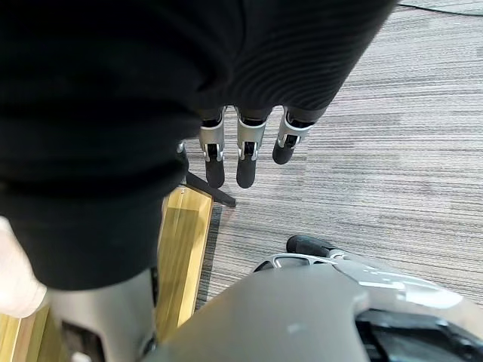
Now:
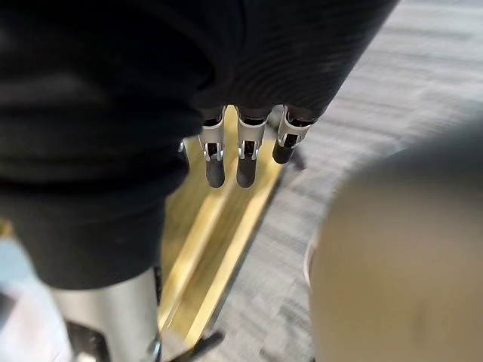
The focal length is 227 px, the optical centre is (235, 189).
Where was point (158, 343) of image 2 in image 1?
on the gripper
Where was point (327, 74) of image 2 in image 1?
on the gripper
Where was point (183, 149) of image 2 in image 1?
on the gripper
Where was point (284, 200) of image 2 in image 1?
[218, 245]
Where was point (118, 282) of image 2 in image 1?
on the gripper
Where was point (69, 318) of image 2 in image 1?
on the gripper
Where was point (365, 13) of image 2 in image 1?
on the gripper
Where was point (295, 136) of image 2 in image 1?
on the gripper
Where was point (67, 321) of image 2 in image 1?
on the gripper
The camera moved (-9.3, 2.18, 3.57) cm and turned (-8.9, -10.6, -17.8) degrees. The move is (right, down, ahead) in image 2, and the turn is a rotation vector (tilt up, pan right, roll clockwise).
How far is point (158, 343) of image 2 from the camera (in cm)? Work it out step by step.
In image 1: it moves with the camera, so can't triangulate
Depth by eye ≈ 6.7 cm
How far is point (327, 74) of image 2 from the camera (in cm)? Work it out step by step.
In image 1: it moves with the camera, so can't triangulate
Depth by eye ≈ 6.8 cm
